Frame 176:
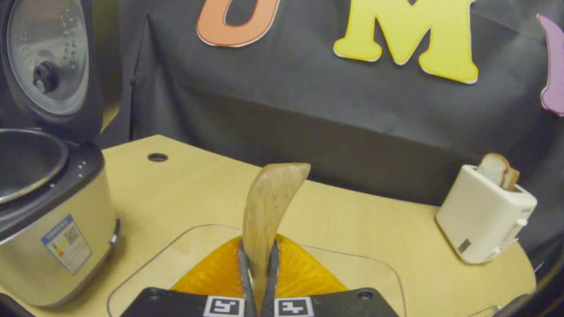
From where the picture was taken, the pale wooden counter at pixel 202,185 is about 45.0 centimetres away.
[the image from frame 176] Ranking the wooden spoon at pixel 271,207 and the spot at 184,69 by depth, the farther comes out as the spot at 184,69.
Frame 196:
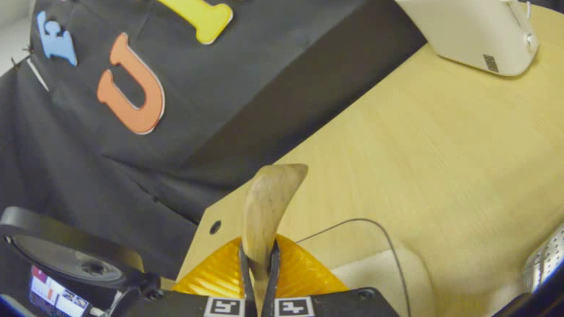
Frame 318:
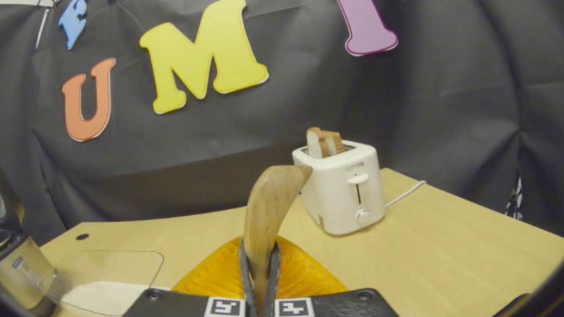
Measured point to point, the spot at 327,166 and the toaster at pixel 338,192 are 5.3 centimetres apart.
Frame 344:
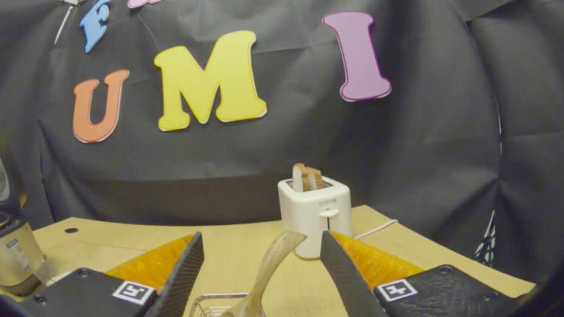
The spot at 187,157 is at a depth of 66.7 centimetres.
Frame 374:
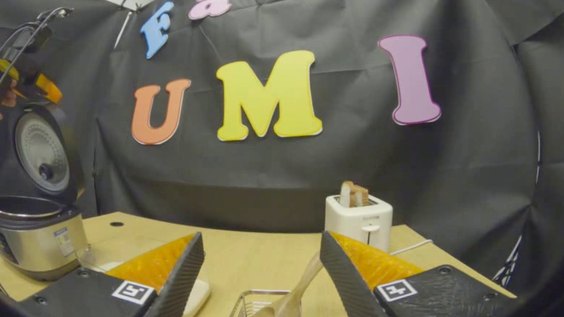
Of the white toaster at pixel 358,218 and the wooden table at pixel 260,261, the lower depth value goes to the white toaster.
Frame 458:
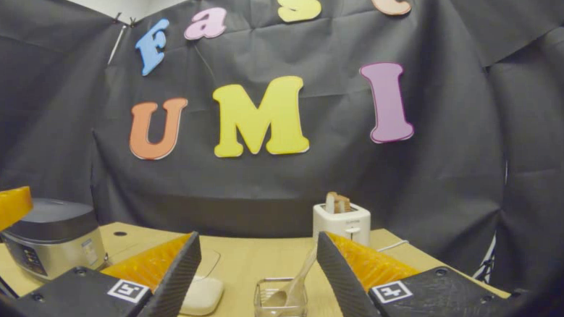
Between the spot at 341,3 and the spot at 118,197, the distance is 146.5 centimetres.
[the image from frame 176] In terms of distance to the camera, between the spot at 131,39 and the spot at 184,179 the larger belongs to the spot at 131,39.
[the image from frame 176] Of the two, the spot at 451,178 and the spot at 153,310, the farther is the spot at 451,178.
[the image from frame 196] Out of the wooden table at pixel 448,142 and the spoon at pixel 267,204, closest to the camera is the spoon.
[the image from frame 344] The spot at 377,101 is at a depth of 61.5 centimetres.
